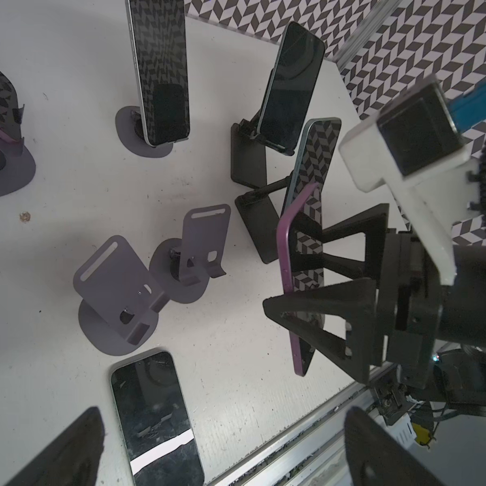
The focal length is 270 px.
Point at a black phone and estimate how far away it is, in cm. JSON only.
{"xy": [160, 444], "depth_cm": 29.8}
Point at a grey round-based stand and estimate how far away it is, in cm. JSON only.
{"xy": [131, 140], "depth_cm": 39.4}
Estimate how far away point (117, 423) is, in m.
0.287
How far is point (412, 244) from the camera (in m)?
0.165
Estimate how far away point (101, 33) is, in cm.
42.8
